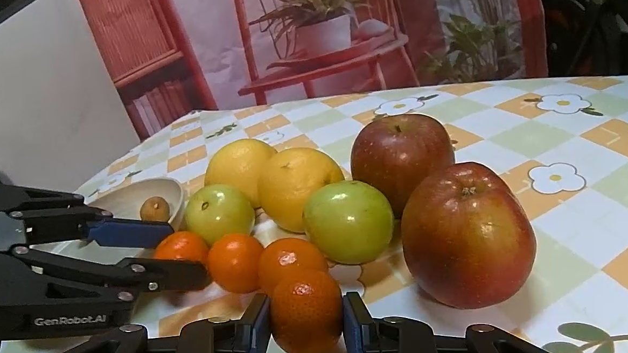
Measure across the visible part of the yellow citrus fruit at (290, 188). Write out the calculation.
True size ≈ 5.2 cm
Edges: (269, 216), (319, 151)
Apparent size = √((319 - 269)² + (216 - 151)²) = 82 px
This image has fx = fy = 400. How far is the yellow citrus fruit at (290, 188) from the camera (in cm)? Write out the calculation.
Depth = focal length × true size / apparent size = 400 × 5.2 / 82 = 25.4 cm
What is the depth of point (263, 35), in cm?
89.8
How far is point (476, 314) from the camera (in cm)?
16.7
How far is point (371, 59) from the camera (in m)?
0.98
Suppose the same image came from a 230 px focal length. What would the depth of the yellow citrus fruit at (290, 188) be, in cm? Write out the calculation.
Depth = focal length × true size / apparent size = 230 × 5.2 / 82 = 14.6 cm
